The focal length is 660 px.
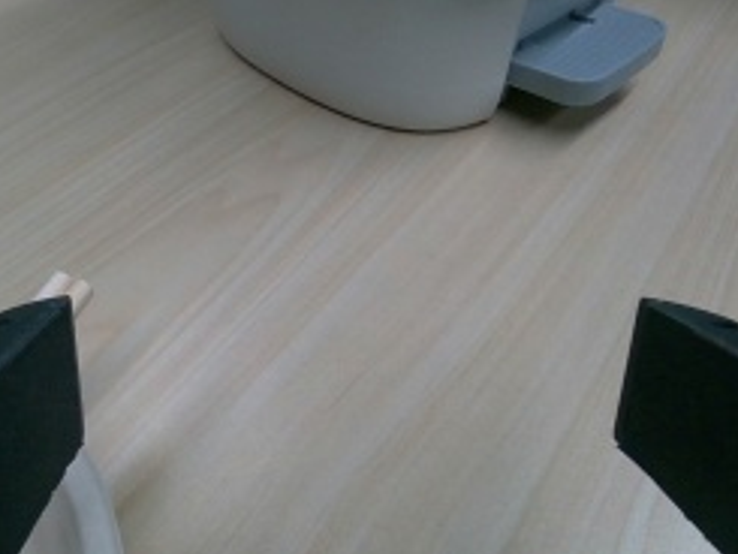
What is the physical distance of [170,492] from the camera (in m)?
0.170

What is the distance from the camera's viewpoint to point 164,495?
169mm

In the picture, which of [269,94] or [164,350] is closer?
[164,350]

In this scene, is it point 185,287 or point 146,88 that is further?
point 146,88

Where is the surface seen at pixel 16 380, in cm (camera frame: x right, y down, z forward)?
(-4.2, 1.2, 7.3)

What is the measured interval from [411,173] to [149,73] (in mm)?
147

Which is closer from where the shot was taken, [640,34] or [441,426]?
[441,426]

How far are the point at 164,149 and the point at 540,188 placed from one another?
15.5cm

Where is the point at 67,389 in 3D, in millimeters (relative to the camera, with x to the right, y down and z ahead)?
(-42, 16, 87)

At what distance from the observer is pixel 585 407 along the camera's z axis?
194 millimetres

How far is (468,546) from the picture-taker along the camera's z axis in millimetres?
165

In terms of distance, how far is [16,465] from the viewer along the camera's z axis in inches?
2.87

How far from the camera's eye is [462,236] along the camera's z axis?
0.241 m

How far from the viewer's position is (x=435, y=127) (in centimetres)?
27.9

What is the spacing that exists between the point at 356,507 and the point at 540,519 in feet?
0.152

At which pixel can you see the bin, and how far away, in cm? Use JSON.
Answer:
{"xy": [378, 28], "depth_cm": 24.8}

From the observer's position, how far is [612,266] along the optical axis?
23.2cm

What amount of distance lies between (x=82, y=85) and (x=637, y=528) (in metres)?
0.291
